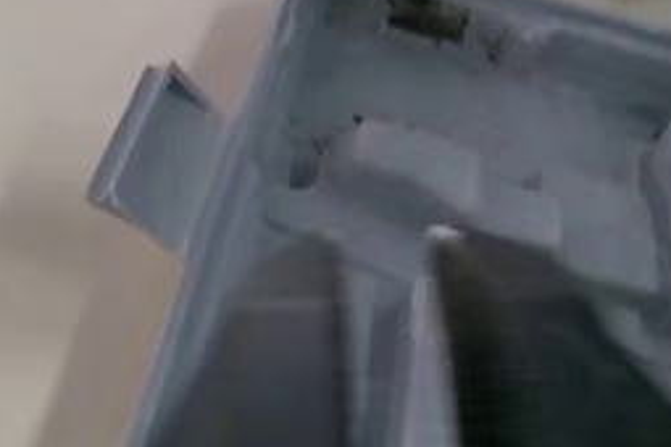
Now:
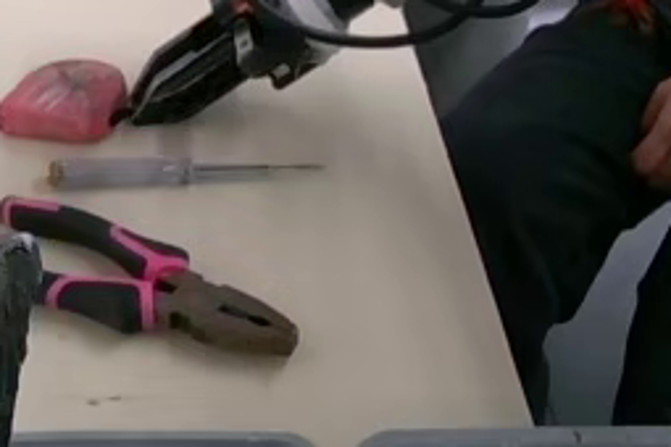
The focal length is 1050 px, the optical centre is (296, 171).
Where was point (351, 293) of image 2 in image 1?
out of view
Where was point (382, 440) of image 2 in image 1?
out of view
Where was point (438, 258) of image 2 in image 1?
out of view
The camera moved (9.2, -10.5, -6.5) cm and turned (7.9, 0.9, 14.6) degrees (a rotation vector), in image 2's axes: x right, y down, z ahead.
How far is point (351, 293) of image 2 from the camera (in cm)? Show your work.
Same point in image 1: out of view, so can't triangulate
Estimated depth ~ 42.0 cm
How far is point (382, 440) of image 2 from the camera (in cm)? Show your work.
Same point in image 1: out of view, so can't triangulate
Estimated depth ~ 33.0 cm
